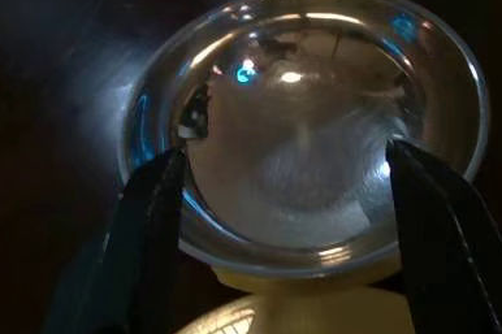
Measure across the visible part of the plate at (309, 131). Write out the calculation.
True size ≈ 15.7 cm
Edges: (125, 131), (487, 131)
Size in pixels = 487 − 125 = 362 px
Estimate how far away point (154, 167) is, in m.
0.10
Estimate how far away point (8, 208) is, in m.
0.32
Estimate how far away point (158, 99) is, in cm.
26.2
